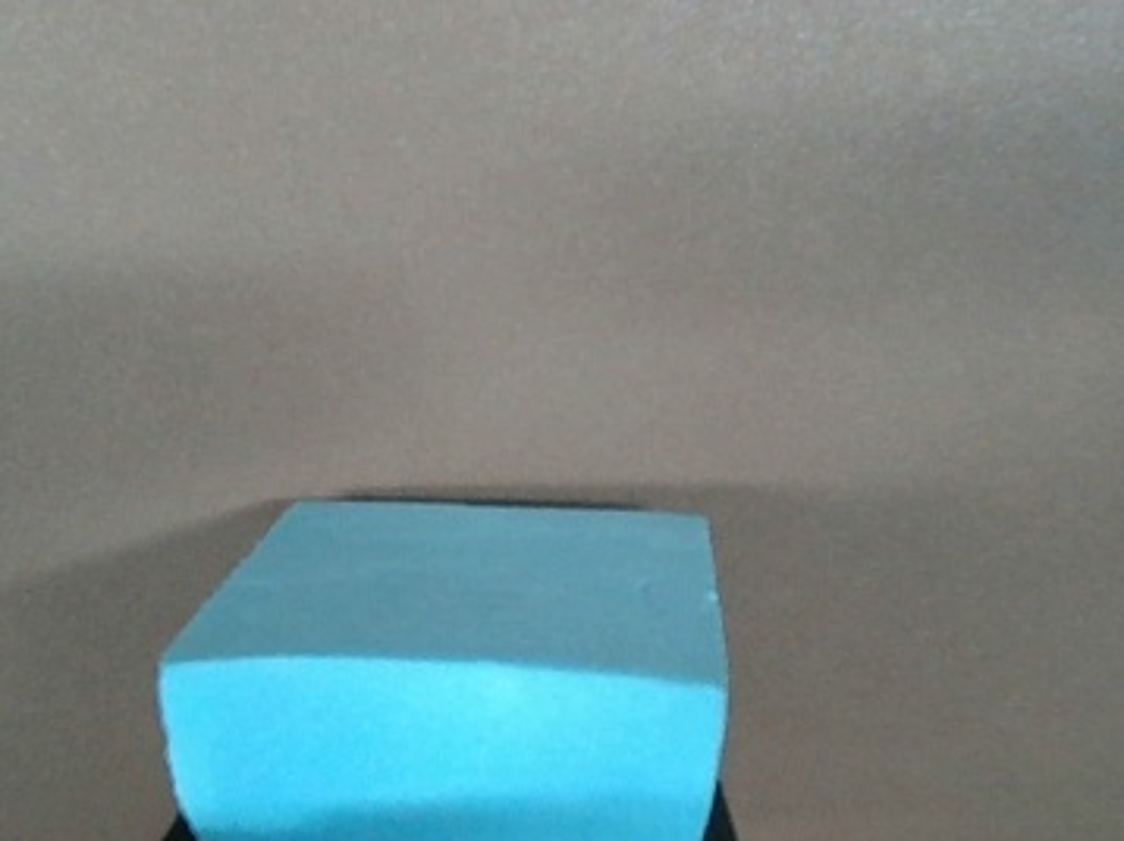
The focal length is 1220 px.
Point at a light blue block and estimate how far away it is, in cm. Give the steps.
Pixel: (447, 710)
Edge pixels: (191, 816), (702, 835)
Apparent size = √((702 - 191)² + (835 - 816)²) = 511 px
Real size ≈ 5.5 cm
Distance from the camera = focal length · real size / apparent size = 1220 · 5.5 / 511 = 13.1 cm
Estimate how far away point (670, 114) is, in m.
0.182
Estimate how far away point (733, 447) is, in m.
0.195
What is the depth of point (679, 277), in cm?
18.8
